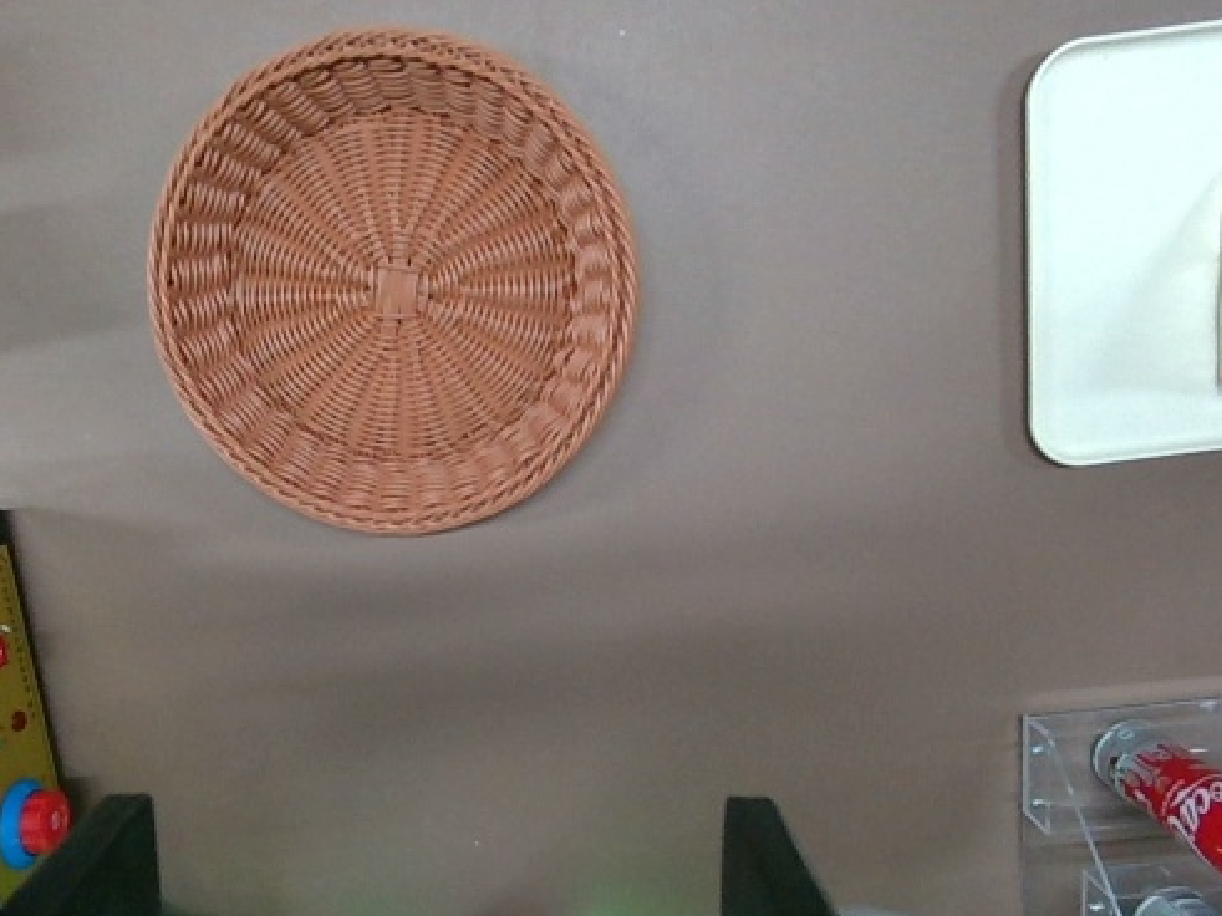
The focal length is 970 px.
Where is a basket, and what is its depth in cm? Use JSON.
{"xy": [394, 252], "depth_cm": 61.0}
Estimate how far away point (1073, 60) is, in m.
0.59
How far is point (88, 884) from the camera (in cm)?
12.5
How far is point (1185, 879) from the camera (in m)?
0.67
